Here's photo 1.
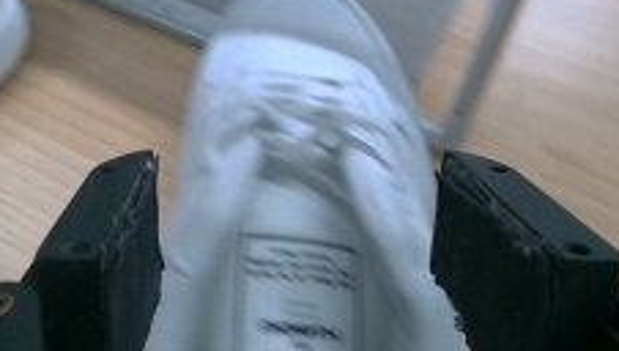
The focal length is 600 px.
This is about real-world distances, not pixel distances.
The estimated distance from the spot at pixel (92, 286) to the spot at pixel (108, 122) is 23.7 centimetres.
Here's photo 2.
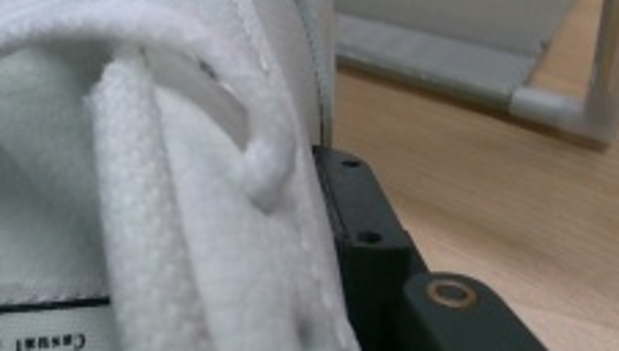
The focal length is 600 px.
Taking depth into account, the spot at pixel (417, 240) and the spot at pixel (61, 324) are 15.2 centimetres apart.
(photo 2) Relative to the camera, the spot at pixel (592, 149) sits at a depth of 22.1 centimetres.
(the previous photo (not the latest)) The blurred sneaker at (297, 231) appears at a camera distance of 18.0 centimetres.
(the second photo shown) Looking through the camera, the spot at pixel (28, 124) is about 8.2 centimetres away.
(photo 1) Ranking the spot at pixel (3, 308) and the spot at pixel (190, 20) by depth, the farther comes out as the spot at pixel (190, 20).
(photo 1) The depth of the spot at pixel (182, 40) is 32.7 centimetres.
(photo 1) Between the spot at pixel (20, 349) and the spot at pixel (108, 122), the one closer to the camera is the spot at pixel (20, 349).
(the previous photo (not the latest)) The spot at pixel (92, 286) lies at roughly 6.8 centimetres from the camera.
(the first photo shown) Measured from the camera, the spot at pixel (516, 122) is 31.7 centimetres away.
